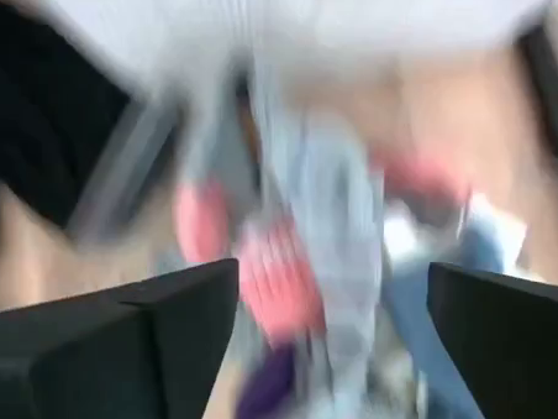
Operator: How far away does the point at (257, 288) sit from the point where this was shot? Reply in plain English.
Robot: I'd say 19.5 cm.
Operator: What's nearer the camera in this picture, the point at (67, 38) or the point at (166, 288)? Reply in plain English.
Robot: The point at (166, 288).
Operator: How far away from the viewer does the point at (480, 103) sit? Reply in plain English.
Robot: Maybe 27.4 cm.
